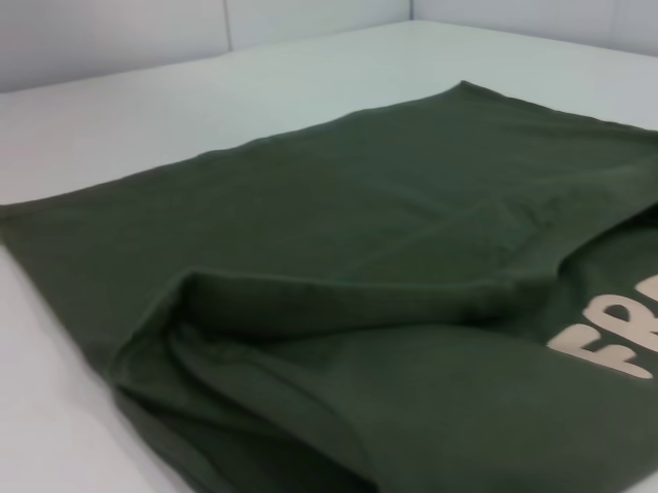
> Looking at this photo, what's the depth of the shirt at pixel x=339, y=267?
14.9 inches
> Which is further into the scene, pixel x=89, y=81 or pixel x=21, y=265?
pixel x=89, y=81
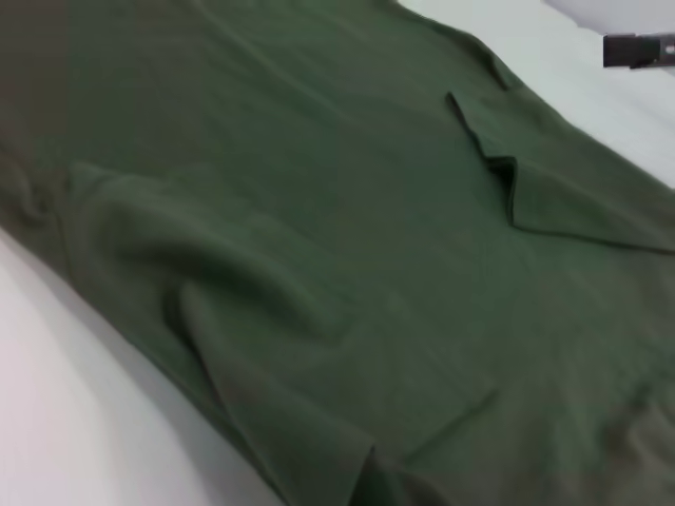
> Looking at this photo, what's the depth of the shirt at pixel x=316, y=210?
13.8 inches
> Which is further into the scene, pixel x=141, y=237 or pixel x=250, y=110?
pixel x=250, y=110
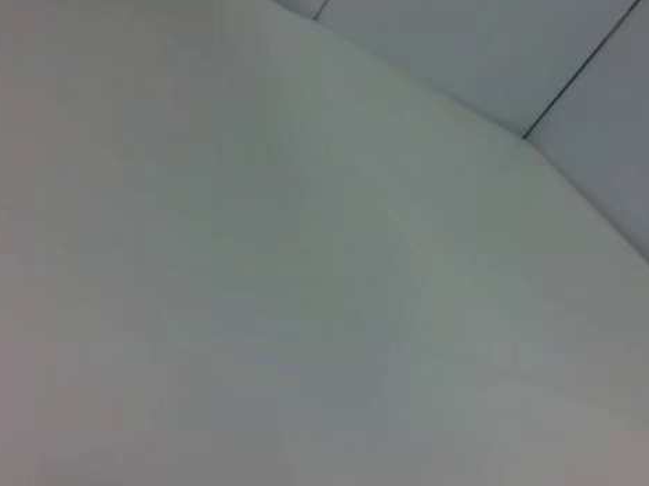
> Looking at this photo, what's the depth of pixel x=86, y=468?
9.1 inches
> Which is further into the scene, pixel x=532, y=477 or pixel x=441, y=82?
pixel x=441, y=82
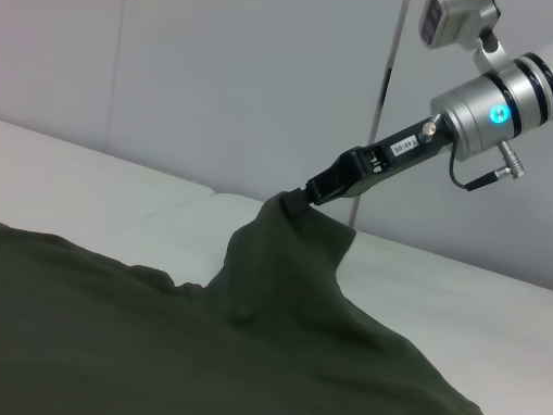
> Looking at this photo, what's the depth of the pale wall at pixel x=240, y=48?
34.0 inches
> Which is further into the scene, pixel x=418, y=153 or pixel x=353, y=138?
pixel x=353, y=138
